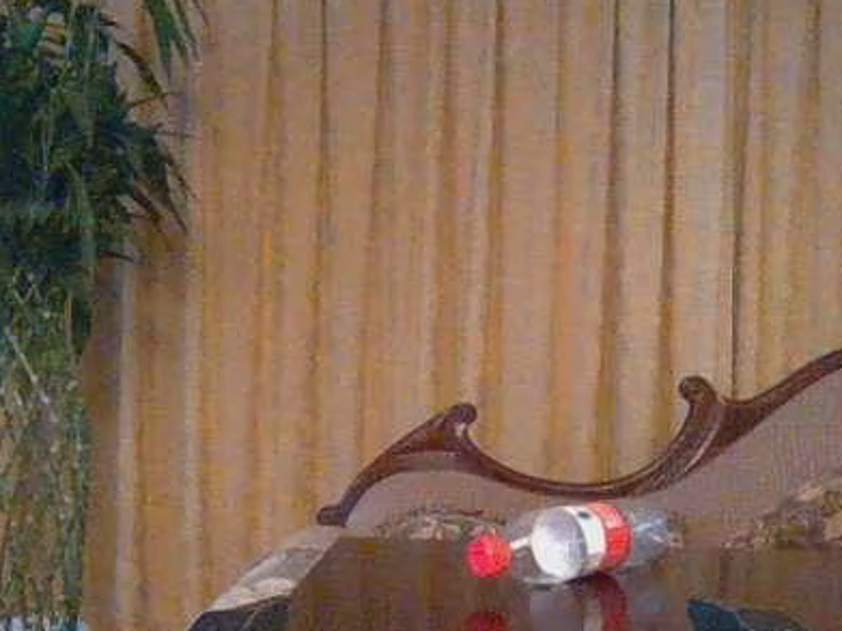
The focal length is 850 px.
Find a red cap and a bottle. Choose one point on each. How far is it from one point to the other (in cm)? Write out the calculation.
Red cap: pixel (489, 550), depth ≈ 66.4 cm
Bottle: pixel (556, 543), depth ≈ 71.7 cm
Gap in the image plane ≈ 5.9 cm
Depth gap = 71.7 − 66.4 = 5.3 cm
Distance = √(gap in the image plane² + depth gap²) = √(5.9² + 5.3²) = 7.9 cm
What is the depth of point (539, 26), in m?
2.502
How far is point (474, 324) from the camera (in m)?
2.531
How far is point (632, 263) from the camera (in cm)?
249.9
